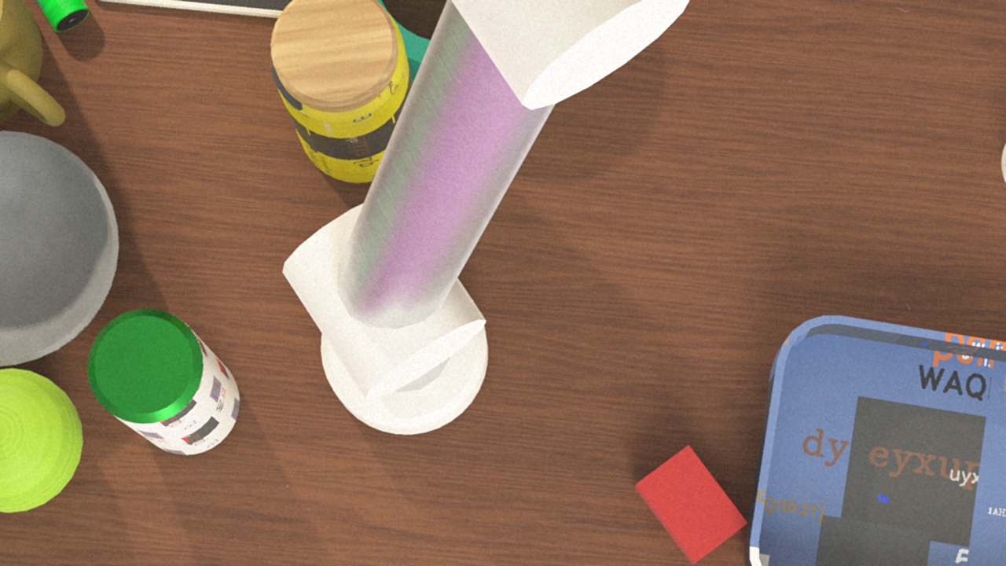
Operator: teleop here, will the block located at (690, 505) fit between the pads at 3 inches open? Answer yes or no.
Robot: Yes
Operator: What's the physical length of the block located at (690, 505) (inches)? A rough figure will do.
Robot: 2 inches
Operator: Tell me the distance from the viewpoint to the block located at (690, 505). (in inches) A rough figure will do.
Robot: 46 inches
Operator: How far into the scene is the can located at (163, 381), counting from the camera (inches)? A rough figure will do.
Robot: 42 inches
